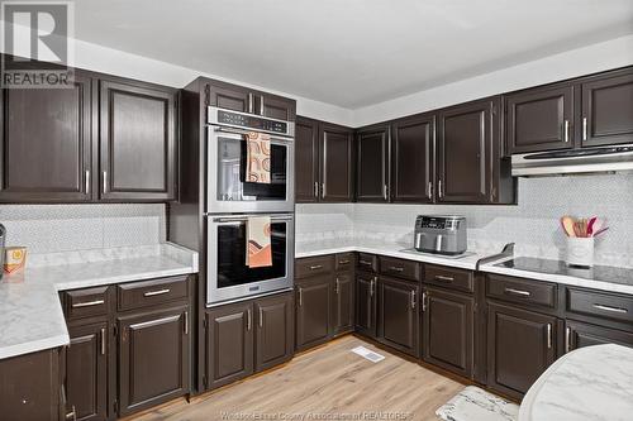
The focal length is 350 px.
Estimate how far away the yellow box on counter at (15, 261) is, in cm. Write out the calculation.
Endpoints: (14, 246), (14, 273)
Real size ≈ 16.4 cm
Size in pixels = 273 − 246 = 27 px
Depth = focal length × real size / size in pixels = 350 × 16.4 / 27 = 212.6 cm
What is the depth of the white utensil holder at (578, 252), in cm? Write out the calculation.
Endpoints: (580, 237), (580, 267)
Real size ≈ 20.9 cm
Size in pixels = 267 − 237 = 30 px
Depth = focal length × real size / size in pixels = 350 × 20.9 / 30 = 243.8 cm
